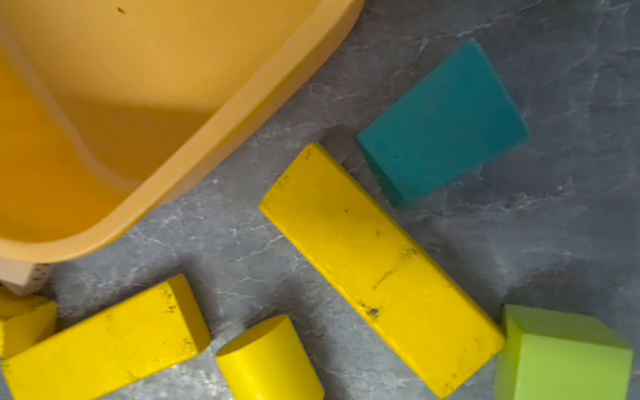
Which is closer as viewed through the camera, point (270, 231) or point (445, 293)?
point (445, 293)

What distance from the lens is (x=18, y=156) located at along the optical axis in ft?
0.556

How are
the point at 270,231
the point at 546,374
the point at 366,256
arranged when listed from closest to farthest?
the point at 546,374, the point at 366,256, the point at 270,231

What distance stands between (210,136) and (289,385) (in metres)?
0.087

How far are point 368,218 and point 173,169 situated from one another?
0.230 ft

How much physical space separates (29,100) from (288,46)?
5.34 inches

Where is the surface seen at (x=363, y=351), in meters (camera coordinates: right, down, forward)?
(0.016, 0.054, 0.182)

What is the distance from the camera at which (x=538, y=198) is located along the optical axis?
6.69 inches

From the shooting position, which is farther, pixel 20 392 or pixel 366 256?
pixel 20 392

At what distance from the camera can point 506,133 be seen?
136 mm

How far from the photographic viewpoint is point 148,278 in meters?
0.196

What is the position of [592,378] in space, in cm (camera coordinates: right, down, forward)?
(7.8, 4.8, 14.2)

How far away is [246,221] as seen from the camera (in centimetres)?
18.7

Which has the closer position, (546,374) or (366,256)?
(546,374)

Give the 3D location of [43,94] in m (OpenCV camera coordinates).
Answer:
(-0.115, -0.041, 0.194)

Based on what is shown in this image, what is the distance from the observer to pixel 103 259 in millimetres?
199

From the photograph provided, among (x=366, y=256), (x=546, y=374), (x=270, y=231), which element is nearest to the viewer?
(x=546, y=374)

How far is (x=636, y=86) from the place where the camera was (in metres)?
0.163

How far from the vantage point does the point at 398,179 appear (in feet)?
0.551

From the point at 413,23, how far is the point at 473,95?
1.88 inches

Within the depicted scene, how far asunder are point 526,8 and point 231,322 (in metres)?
0.149

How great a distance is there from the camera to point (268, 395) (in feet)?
0.525
